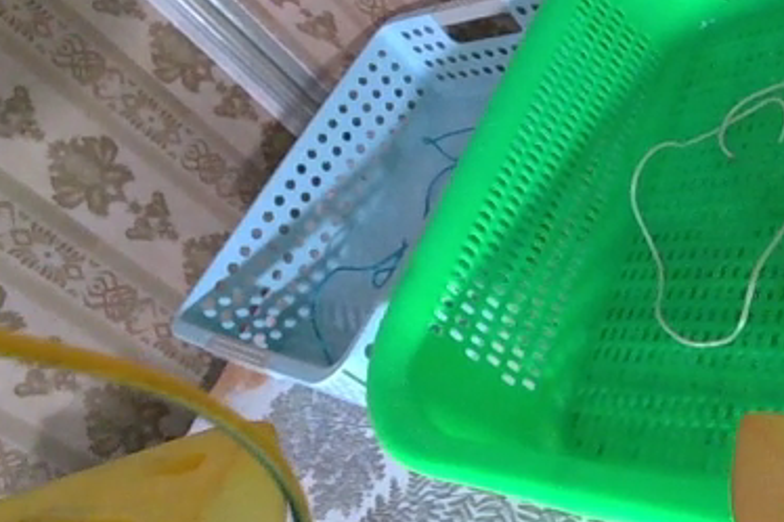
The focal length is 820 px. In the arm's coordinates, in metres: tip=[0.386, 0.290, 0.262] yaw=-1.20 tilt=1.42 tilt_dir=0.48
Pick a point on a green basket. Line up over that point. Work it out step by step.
Green basket: at (514, 342)
Where the gripper would land: below the picture
Error right in the picture ≈ -0.132 m
Error up in the picture ≈ 0.221 m
Picture right, in the arm's axes = (cos(yaw), sin(yaw)) = (cos(-1.20), sin(-1.20)) = (0.362, -0.932)
Picture up, in the arm's axes = (-sin(yaw), cos(yaw)) = (0.932, 0.362)
Move = error right × picture right + error up × picture up = -0.132 × (0.362, -0.932) + 0.221 × (0.932, 0.362) = (0.158, 0.203) m
Target = tip + move = (0.386, 0.290) + (0.158, 0.203) = (0.544, 0.493) m
Length of the move = √(0.158² + 0.203²) = 0.257 m
Already lined up (within 0.02 m)? 0.257 ≥ 0.02, so no
